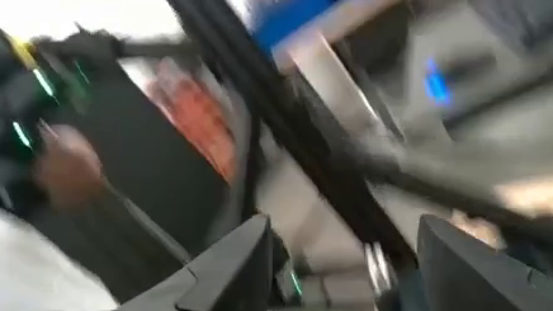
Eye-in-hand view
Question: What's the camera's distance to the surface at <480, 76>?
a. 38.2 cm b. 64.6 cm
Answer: b.

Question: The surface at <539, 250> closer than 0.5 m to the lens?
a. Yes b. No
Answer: a.

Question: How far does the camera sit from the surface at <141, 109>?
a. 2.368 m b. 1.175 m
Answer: a.

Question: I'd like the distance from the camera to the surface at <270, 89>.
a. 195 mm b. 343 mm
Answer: b.

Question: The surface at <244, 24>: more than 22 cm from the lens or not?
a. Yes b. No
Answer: a.

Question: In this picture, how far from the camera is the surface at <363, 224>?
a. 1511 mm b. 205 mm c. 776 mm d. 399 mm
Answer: d.

